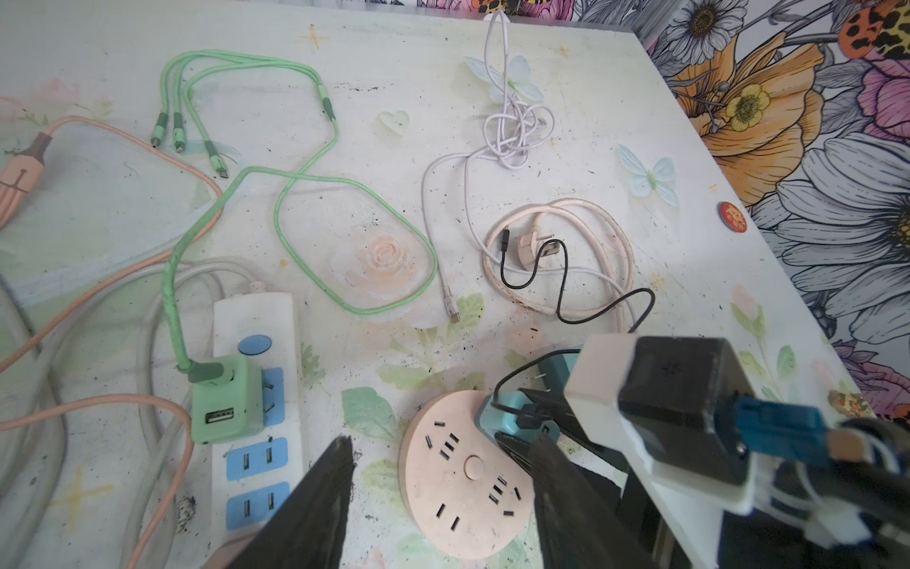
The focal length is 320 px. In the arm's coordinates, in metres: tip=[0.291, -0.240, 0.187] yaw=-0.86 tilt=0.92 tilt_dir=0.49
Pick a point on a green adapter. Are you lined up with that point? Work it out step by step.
Green adapter: pixel (225, 411)
Going straight down, the gripper lands at: (379, 441)
Gap right in the picture ≈ -0.088 m
Gap up in the picture ≈ 0.016 m
Picture right, in the arm's axes = (cos(yaw), sin(yaw)) = (cos(-0.86), sin(-0.86)) = (0.652, -0.758)
Picture up, in the arm's axes = (-sin(yaw), cos(yaw)) = (0.758, 0.652)
Move = gap right · picture right + gap up · picture up = -0.088 · (0.652, -0.758) + 0.016 · (0.758, 0.652) = (-0.045, 0.077) m
New position = tip + move = (0.291, -0.240) + (-0.045, 0.077) = (0.246, -0.163) m
Distance to move = √((-0.045)² + 0.077²) = 0.089 m
Lined up (within 0.02 m)? 0.089 ≥ 0.02, so no
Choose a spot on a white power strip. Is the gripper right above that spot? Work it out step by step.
White power strip: pixel (257, 465)
Going straight down, the gripper lands at: (379, 441)
Gap right in the picture ≈ -0.076 m
Gap up in the picture ≈ -0.011 m
Picture right, in the arm's axes = (cos(yaw), sin(yaw)) = (cos(-0.86), sin(-0.86)) = (0.652, -0.758)
Picture up, in the arm's axes = (-sin(yaw), cos(yaw)) = (0.758, 0.652)
Move = gap right · picture right + gap up · picture up = -0.076 · (0.652, -0.758) + (-0.011) · (0.758, 0.652) = (-0.058, 0.050) m
New position = tip + move = (0.291, -0.240) + (-0.058, 0.050) = (0.233, -0.190) m
Distance to move = √((-0.058)² + 0.050²) = 0.077 m
Lined up (within 0.02 m)? 0.077 ≥ 0.02, so no
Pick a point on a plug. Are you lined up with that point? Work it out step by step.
Plug: pixel (529, 242)
Going straight down, the gripper lands at: (379, 441)
Gap right in the picture ≈ 0.132 m
Gap up in the picture ≈ 0.166 m
Picture right, in the arm's axes = (cos(yaw), sin(yaw)) = (cos(-0.86), sin(-0.86)) = (0.652, -0.758)
Picture up, in the arm's axes = (-sin(yaw), cos(yaw)) = (0.758, 0.652)
Move = gap right · picture right + gap up · picture up = 0.132 · (0.652, -0.758) + 0.166 · (0.758, 0.652) = (0.212, 0.008) m
New position = tip + move = (0.291, -0.240) + (0.212, 0.008) = (0.503, -0.232) m
Distance to move = √(0.212² + 0.008²) = 0.212 m
Lined up (within 0.02 m)? 0.212 ≥ 0.02, so no
